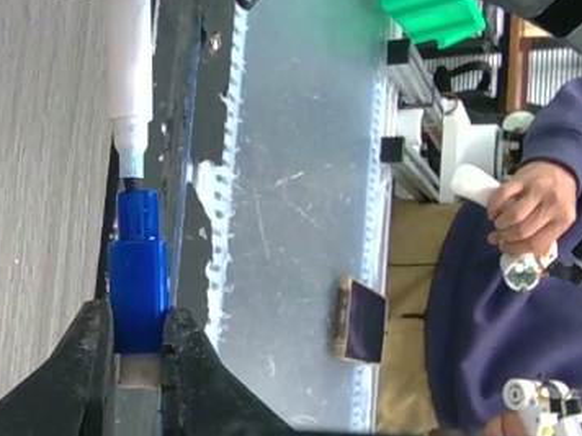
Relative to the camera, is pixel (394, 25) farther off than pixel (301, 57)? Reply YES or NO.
YES

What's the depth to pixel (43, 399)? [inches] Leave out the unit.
3.3

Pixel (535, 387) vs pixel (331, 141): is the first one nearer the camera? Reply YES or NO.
NO

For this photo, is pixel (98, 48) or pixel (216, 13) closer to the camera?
pixel (98, 48)

